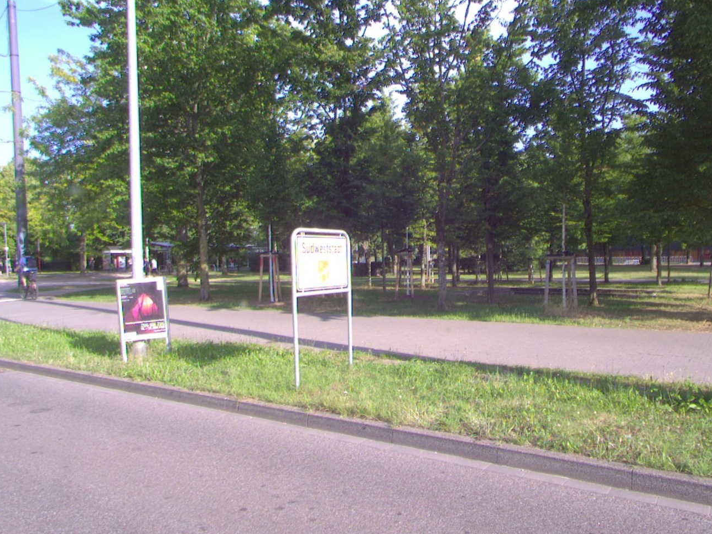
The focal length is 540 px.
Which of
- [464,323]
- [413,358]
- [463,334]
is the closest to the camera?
[413,358]

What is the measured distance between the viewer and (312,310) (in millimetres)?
14343

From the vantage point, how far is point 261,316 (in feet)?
42.3

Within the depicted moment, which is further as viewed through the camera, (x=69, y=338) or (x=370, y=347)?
(x=69, y=338)

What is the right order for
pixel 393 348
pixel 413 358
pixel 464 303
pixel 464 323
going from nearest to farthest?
pixel 413 358 → pixel 393 348 → pixel 464 323 → pixel 464 303

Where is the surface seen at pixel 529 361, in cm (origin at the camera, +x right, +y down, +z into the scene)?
(226, 118, 689)

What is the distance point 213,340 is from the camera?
948cm

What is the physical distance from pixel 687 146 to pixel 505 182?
6.43 meters

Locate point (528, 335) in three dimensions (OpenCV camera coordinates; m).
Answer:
(2.86, 1.09, 8.77)

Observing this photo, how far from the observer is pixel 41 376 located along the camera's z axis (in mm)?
8508

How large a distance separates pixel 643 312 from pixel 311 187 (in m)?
8.51

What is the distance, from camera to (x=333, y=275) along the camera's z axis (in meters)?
6.67

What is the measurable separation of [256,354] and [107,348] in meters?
3.13

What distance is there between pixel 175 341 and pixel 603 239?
2064cm

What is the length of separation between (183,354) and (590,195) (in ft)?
35.4

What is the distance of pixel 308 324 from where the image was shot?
11.3 meters

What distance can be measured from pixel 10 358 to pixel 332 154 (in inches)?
336

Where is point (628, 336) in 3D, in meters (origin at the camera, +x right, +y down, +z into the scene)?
(4.36, 1.06, 8.31)

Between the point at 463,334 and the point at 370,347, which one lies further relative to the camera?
the point at 463,334

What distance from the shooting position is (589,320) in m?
10.3

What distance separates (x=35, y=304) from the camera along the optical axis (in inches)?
739

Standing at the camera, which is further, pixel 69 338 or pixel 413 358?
pixel 69 338

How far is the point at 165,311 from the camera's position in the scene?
8698 millimetres
